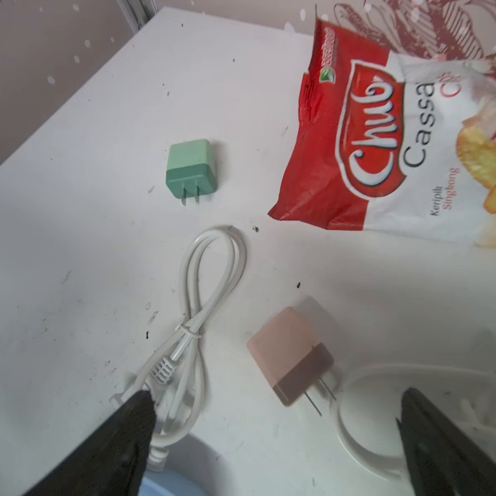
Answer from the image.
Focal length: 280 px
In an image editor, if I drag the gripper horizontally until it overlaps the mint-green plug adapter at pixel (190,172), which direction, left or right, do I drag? Left
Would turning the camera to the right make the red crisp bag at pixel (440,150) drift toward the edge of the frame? No
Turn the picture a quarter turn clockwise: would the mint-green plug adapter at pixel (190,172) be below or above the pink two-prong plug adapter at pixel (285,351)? Above
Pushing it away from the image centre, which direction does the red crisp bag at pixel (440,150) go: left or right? Right
